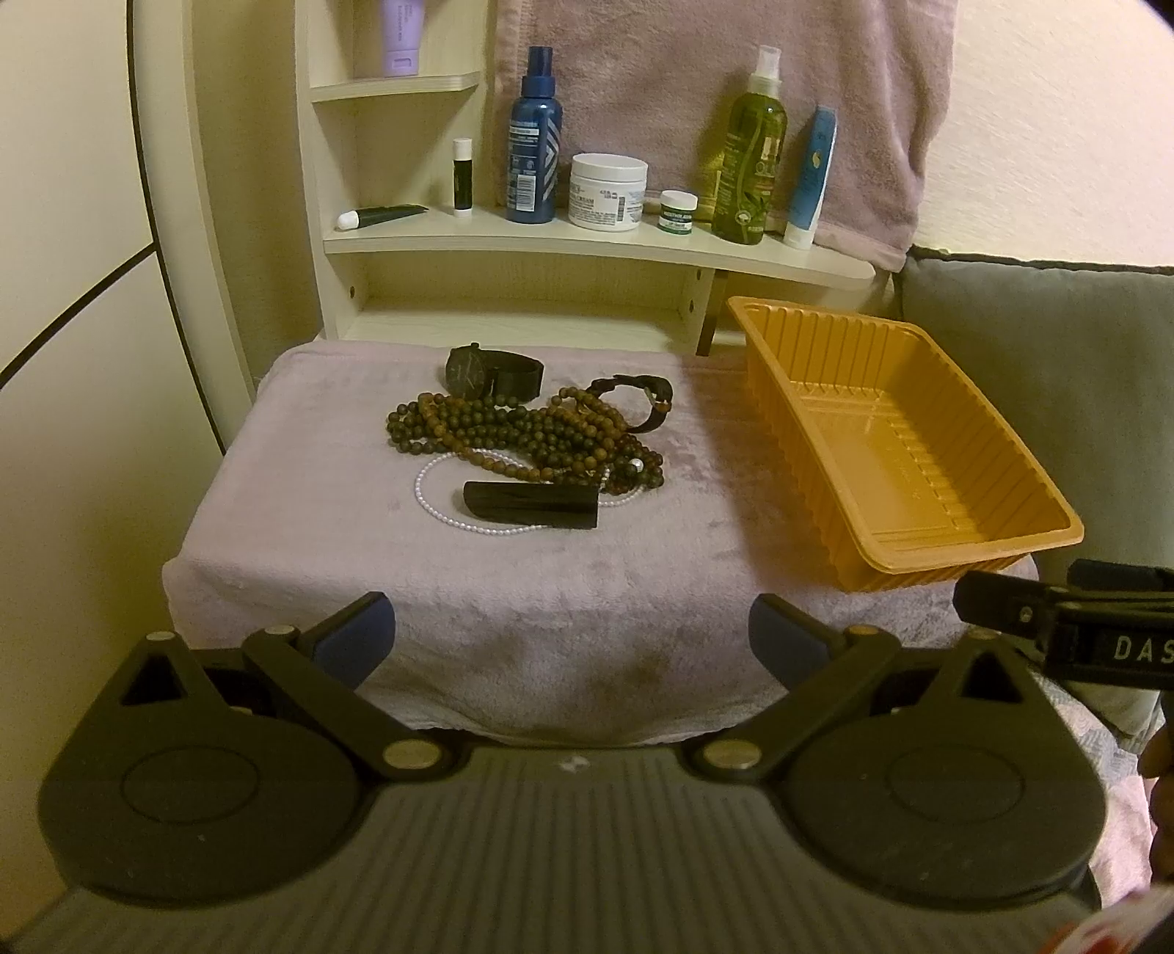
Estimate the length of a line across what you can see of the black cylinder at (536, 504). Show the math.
Real size: about 7.4 cm
Edges: (464, 501), (597, 508)
Size in pixels = sqrt((597 - 464)^2 + (508 - 501)^2) = 133 px
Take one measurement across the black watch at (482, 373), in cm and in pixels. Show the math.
Real size: about 7.1 cm
Edges: (446, 365), (540, 388)
Size in pixels = sqrt((540 - 446)^2 + (388 - 365)^2) = 97 px
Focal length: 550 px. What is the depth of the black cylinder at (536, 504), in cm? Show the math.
Distance from the camera = focal length * real size / size in pixels = 550 * 7.4 / 133 = 30.6 cm
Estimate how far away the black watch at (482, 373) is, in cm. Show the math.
Distance from the camera = focal length * real size / size in pixels = 550 * 7.1 / 97 = 40.3 cm
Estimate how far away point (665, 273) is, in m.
0.509
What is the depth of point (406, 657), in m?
0.282
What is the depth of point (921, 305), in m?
0.447
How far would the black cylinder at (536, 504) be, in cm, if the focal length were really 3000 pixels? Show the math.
Distance from the camera = focal length * real size / size in pixels = 3000 * 7.4 / 133 = 166.9 cm
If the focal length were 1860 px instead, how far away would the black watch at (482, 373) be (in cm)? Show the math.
Distance from the camera = focal length * real size / size in pixels = 1860 * 7.1 / 97 = 136.1 cm
